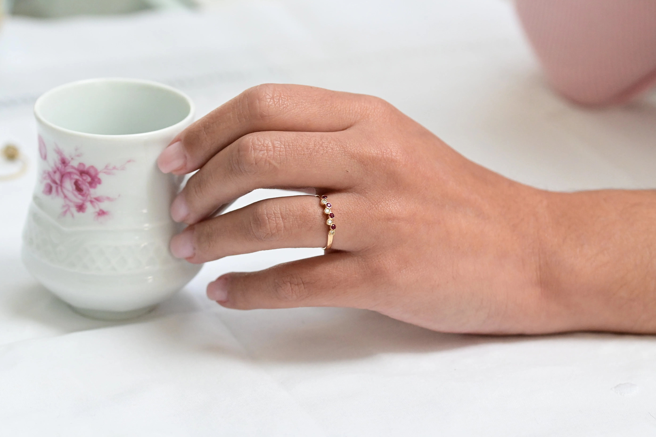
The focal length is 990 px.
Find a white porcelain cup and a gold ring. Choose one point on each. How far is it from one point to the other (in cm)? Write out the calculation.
White porcelain cup: pixel (107, 196), depth ~ 35.2 cm
Gold ring: pixel (329, 221), depth ~ 35.0 cm
Difference in the image plane ~ 7.9 cm
Depth difference = 35.2 - 35.0 = 0.2 cm
Distance = sqrt(difference in the image plane**2 + depth difference**2) = sqrt(7.9**2 + 0.2**2) = 7.9 cm
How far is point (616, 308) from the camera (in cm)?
39.4
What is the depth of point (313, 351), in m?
0.373
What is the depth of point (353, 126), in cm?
37.1
